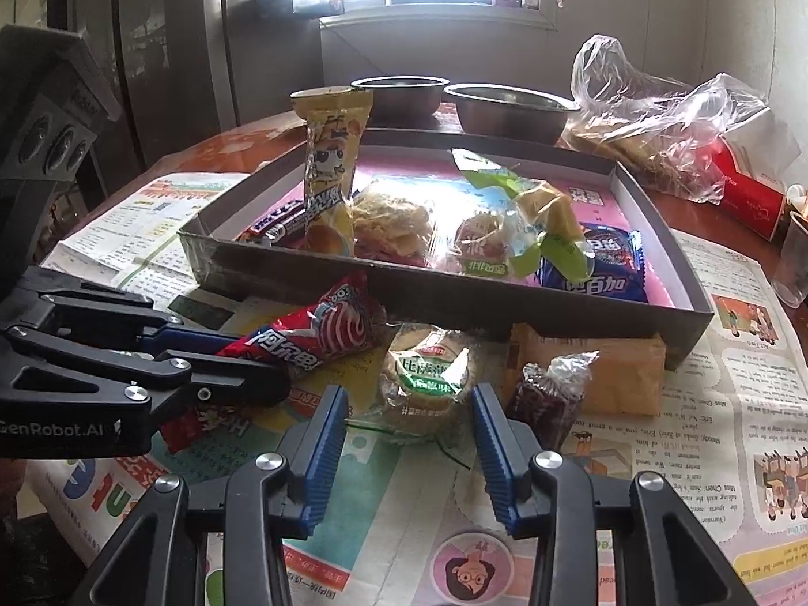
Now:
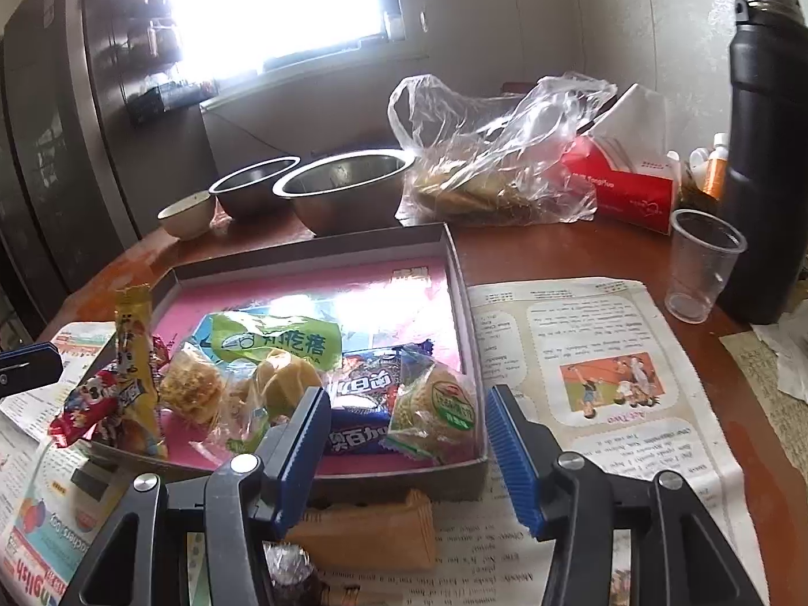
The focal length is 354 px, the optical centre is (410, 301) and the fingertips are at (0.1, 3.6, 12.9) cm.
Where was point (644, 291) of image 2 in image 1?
[759, 267]
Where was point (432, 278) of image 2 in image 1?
[604, 201]
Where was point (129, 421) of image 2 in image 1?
[320, 228]
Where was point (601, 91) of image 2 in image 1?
[751, 101]
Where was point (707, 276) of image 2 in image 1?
[801, 276]
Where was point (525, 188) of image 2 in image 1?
[675, 159]
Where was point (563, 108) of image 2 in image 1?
[723, 103]
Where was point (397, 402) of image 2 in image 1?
[631, 263]
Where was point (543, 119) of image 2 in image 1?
[709, 106]
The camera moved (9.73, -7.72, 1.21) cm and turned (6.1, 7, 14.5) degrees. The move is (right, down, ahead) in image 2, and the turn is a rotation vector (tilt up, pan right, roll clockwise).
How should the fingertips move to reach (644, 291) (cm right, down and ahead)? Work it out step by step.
In image 1: (759, 267)
Lens distortion: too large to triangulate
Depth ~ 24.3 cm
Right of the camera ~ 19.0 cm
Down from the camera ~ -0.9 cm
Offset = (right, down, depth) - fingertips = (19.0, -0.9, 24.3) - (0.1, 3.6, 12.9) = (18.9, -4.5, 11.4) cm
Between the fingers? no
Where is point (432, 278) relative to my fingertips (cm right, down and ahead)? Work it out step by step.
In image 1: (604, 201)
Lens distortion: too large to triangulate
Depth ~ 29.0 cm
Right of the camera = (x - centre x) * depth / focal length = (432 - 410) * 29.0 / 354 = 1.8 cm
Down from the camera = (y - centre y) * depth / focal length = (278 - 301) * 29.0 / 354 = -1.9 cm
Offset = (right, down, depth) - fingertips = (1.8, -1.9, 29.0) - (0.1, 3.6, 12.9) = (1.7, -5.5, 16.1) cm
Between the fingers? no
